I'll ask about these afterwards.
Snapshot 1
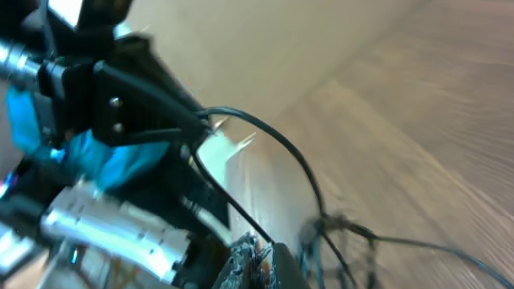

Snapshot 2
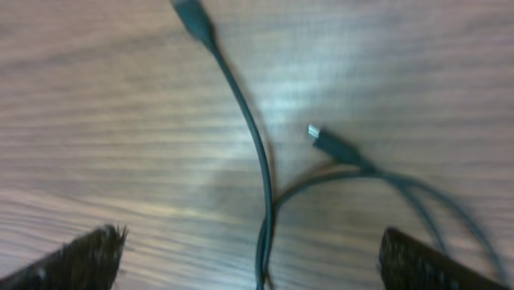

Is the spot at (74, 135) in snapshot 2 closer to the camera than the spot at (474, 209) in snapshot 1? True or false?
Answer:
true
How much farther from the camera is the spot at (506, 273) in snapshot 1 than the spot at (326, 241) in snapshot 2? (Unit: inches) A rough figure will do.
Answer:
8
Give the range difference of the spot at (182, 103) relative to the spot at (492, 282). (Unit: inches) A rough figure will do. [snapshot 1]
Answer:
-5
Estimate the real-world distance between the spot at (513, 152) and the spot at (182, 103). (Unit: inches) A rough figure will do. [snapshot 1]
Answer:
18
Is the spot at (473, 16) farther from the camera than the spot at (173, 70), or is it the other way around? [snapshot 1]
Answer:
spot at (173, 70)
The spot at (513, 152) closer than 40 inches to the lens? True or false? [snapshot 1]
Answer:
true
